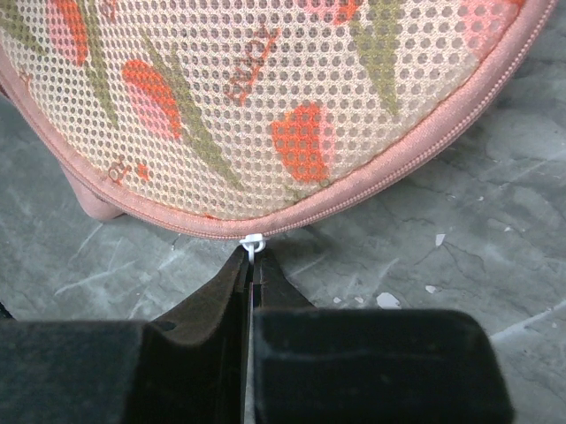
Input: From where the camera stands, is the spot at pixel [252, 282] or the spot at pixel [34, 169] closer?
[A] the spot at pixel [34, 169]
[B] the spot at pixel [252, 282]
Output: B
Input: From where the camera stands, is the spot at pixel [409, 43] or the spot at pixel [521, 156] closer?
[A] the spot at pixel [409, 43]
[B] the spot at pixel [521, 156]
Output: A
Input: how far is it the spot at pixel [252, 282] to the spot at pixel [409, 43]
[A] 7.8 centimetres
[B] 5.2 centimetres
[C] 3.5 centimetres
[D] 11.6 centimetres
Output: A
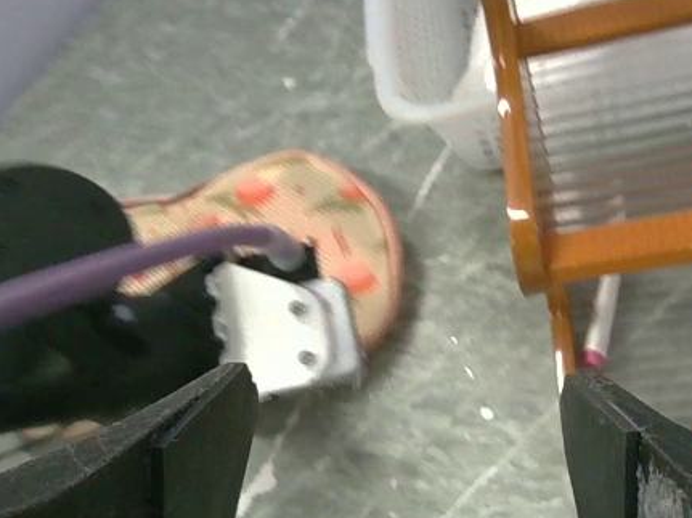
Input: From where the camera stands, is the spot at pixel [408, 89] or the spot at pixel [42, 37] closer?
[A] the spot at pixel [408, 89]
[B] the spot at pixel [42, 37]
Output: A
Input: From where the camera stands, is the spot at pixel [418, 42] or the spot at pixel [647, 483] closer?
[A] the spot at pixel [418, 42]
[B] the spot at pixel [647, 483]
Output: B
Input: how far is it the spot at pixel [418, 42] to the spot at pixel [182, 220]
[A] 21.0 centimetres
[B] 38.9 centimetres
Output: A
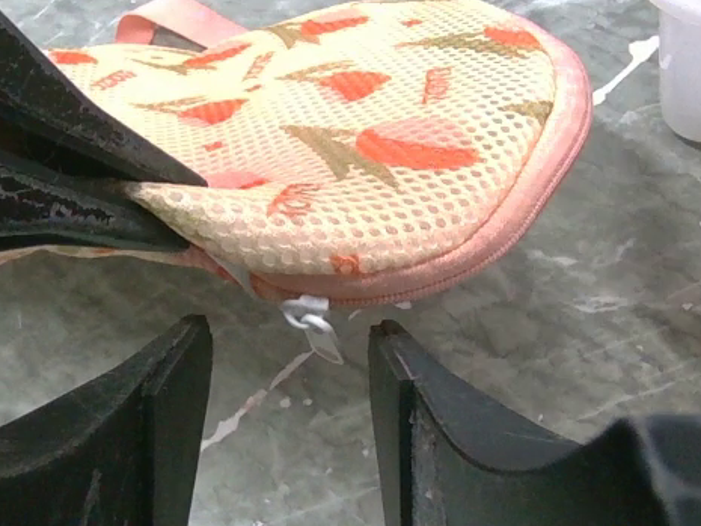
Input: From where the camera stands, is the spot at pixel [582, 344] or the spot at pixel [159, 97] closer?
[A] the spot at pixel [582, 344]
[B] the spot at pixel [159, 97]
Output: B
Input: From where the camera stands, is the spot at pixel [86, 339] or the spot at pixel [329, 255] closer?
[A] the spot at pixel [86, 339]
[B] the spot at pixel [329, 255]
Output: B
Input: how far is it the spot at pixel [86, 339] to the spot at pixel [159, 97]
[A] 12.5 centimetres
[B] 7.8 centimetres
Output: A
